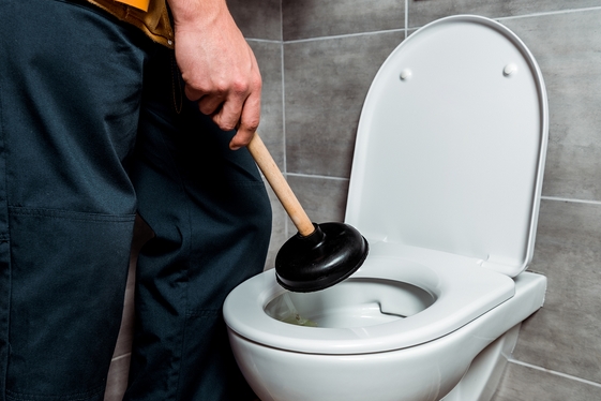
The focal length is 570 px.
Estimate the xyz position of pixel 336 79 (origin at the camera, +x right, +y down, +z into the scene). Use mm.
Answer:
(80, -266, 1253)

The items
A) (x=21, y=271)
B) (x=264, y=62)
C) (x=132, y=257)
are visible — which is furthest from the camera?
(x=264, y=62)

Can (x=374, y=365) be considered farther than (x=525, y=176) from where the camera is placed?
No

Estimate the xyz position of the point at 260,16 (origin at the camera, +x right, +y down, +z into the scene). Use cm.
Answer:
(-9, -42, 129)

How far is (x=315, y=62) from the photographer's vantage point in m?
1.29

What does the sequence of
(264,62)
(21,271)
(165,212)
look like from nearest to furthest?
1. (21,271)
2. (165,212)
3. (264,62)

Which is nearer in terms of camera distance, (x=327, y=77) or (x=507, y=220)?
(x=507, y=220)

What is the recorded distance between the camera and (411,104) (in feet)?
3.46

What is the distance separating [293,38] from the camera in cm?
133

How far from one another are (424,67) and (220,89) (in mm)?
502

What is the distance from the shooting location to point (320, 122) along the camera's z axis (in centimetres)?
130

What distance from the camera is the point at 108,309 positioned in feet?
2.41

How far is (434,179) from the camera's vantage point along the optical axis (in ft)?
3.36

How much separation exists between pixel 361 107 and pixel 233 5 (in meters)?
0.36

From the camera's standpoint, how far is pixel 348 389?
26.5 inches

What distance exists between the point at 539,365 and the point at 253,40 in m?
0.88

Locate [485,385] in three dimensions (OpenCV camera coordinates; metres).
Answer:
(0.32, 0.32, 1.00)

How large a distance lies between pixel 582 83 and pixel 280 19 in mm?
686

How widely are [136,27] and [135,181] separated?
27cm

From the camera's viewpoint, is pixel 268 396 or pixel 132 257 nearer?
pixel 268 396

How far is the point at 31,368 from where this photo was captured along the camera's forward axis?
669 mm

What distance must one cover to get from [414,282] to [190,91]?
1.56 feet

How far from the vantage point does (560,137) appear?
98 cm
